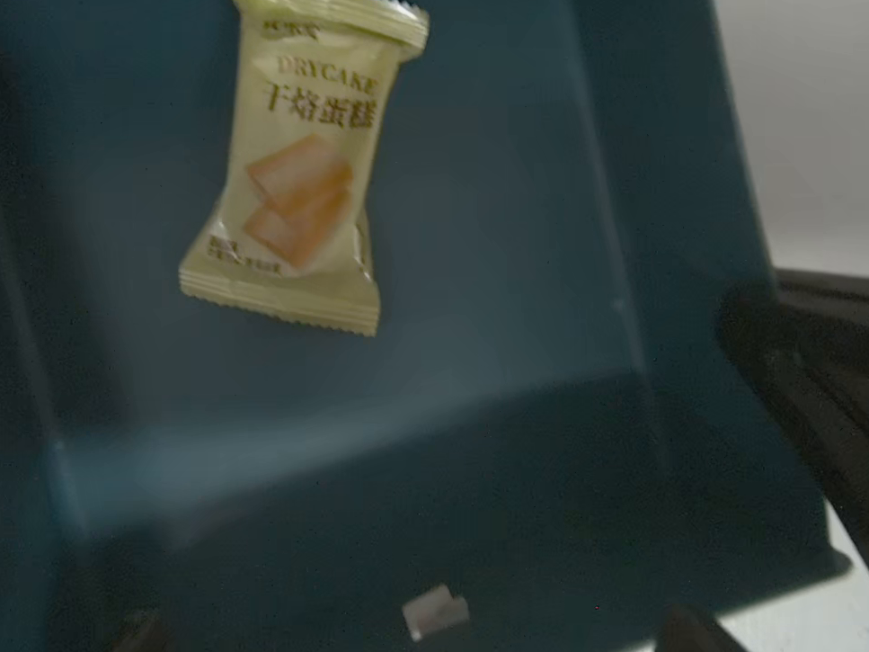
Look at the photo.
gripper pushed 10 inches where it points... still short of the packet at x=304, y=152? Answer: Nope.
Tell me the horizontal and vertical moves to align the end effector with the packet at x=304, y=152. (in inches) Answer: Left 0.8 inches, up 1.3 inches.
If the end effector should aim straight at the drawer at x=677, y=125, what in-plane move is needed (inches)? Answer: Right 3.4 inches, up 1.8 inches.
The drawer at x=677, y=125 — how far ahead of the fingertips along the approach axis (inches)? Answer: 4.2 inches.
